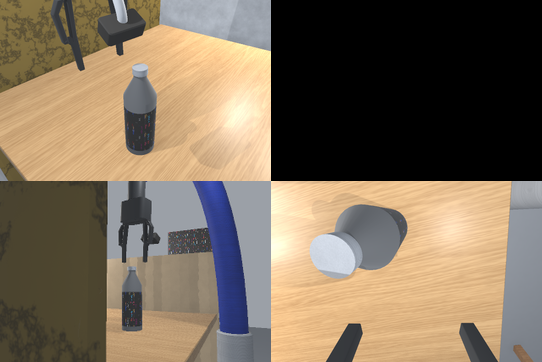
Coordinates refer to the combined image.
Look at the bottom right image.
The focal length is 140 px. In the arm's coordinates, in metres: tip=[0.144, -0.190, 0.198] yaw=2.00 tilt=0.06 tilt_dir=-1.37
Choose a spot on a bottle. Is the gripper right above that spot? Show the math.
Bottle: pixel (370, 236)
Spot straight below the gripper: (415, 253)
Gap right in the image ≈ -0.035 m
Gap up in the image ≈ 0.062 m
Image right, in the arm's axes = (cos(yaw), sin(yaw)) = (cos(2.00), sin(2.00)) = (-0.416, 0.909)
Image up, in the arm's axes = (-sin(yaw), cos(yaw)) = (-0.909, -0.416)
Move = gap right × image right + gap up × image up = -0.035 × (-0.416, 0.909) + 0.062 × (-0.909, -0.416) = (-0.042, -0.058) m
New position = tip + move = (0.144, -0.190) + (-0.042, -0.058) = (0.102, -0.248) m
Length of the move = √((-0.042)² + (-0.058)²) = 0.072 m
Lined up (within 0.02 m)? 0.072 ≥ 0.02, so no
